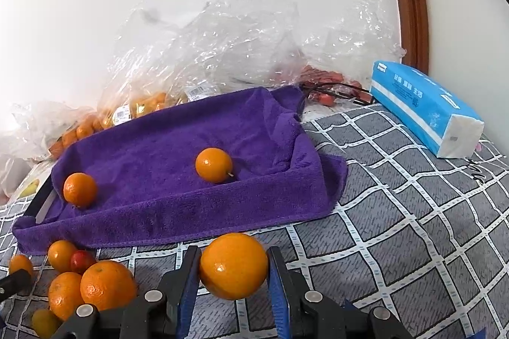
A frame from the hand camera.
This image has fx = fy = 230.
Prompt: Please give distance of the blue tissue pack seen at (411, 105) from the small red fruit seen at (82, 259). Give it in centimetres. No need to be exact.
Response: That's roughly 36 cm.

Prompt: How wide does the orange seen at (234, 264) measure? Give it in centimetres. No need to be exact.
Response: I'd put it at 3 cm.

